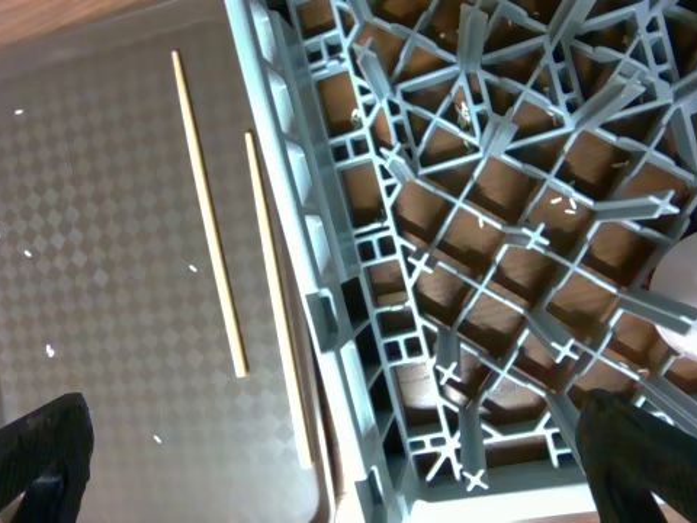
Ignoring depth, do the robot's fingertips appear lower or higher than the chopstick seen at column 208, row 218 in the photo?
lower
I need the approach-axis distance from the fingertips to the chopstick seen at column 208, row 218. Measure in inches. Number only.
9.9
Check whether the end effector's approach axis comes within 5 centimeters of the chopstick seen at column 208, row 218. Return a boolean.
false
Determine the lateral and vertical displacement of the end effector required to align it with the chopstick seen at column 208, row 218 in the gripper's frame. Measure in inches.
left: 3.8, then down: 1.7
